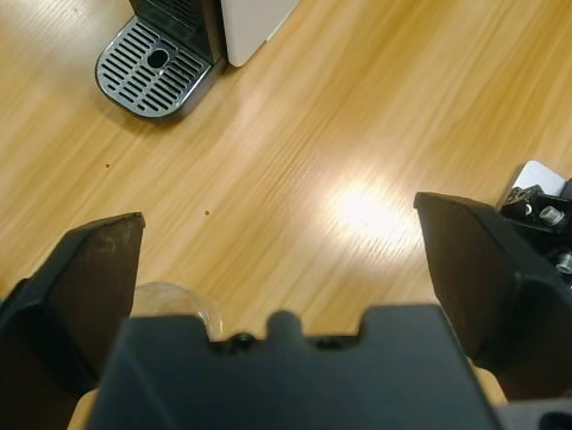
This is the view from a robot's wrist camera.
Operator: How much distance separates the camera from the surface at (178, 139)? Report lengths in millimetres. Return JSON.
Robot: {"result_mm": 322}
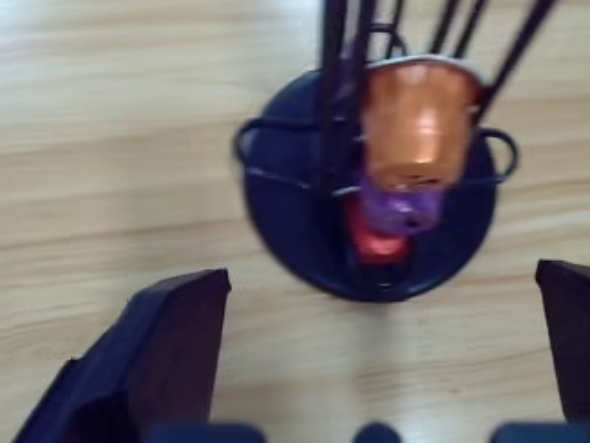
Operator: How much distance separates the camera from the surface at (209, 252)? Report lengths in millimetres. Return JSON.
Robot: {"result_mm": 229}
